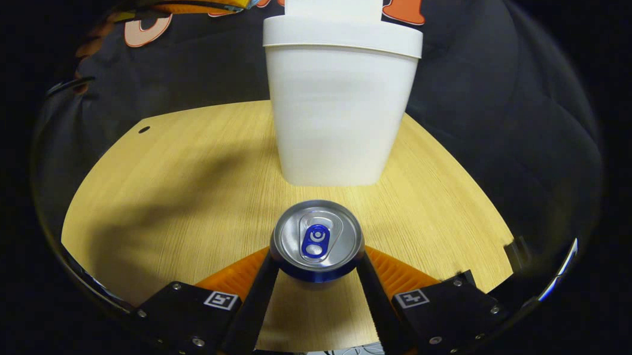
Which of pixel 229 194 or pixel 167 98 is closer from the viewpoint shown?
pixel 229 194

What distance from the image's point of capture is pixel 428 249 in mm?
208

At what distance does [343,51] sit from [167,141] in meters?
0.468

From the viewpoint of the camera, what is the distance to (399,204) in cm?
26.9

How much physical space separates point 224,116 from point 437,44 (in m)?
0.751

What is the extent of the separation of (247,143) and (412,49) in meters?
0.339

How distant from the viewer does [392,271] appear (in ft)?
0.339

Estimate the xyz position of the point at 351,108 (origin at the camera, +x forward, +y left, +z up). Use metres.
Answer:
(0.191, -0.039, 0.084)

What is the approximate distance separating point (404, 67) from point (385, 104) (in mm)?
54

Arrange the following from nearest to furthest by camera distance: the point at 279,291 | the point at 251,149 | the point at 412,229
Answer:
1. the point at 279,291
2. the point at 412,229
3. the point at 251,149

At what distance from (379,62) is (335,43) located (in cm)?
4.9

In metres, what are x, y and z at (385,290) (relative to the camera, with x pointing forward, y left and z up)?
(0.083, -0.038, -0.071)

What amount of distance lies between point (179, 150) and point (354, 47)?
401 millimetres

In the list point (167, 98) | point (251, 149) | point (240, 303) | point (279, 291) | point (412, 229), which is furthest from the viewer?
point (167, 98)

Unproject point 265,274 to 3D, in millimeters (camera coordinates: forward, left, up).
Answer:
(108, 33, -72)

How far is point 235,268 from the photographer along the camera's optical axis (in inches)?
4.20

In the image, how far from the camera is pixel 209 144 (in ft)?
1.175

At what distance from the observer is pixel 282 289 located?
170 mm

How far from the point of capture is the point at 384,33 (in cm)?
12.1

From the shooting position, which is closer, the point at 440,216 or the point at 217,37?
the point at 440,216

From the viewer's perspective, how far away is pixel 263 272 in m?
0.108

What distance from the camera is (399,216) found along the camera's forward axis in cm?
25.2
